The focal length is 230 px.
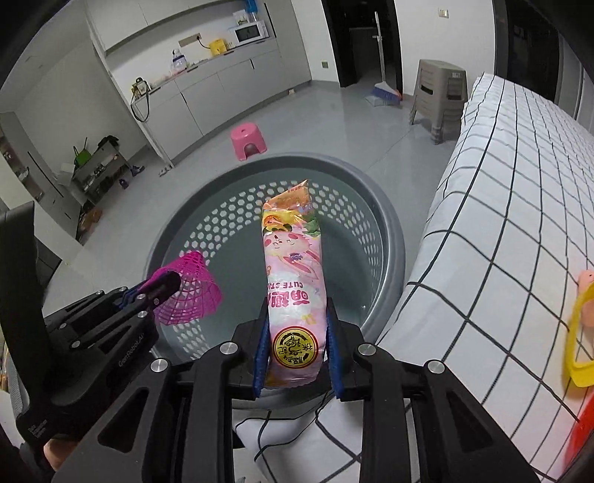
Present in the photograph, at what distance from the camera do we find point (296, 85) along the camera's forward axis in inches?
90.91

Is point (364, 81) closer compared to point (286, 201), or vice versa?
point (286, 201)

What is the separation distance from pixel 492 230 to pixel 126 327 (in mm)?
242

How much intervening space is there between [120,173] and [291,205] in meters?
3.683

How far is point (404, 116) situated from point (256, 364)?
2.158 meters

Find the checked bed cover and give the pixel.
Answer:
(520, 223)

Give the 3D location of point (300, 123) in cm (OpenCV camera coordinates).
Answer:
(1.2, -115.7, 178.9)

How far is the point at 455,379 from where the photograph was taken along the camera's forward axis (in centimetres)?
5.5

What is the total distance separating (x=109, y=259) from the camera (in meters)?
1.471

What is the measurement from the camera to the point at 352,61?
198.7 centimetres

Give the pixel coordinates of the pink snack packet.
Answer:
(293,275)

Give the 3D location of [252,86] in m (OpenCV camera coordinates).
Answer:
(-0.506, -1.826, 1.957)

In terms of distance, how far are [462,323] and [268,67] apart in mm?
2820

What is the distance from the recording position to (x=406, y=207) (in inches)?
42.41

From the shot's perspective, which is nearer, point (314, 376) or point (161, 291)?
point (314, 376)

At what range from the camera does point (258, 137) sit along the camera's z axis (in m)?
1.558

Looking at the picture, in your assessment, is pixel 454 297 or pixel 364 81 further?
pixel 364 81

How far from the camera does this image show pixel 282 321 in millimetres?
96

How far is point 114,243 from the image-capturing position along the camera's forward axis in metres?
1.568
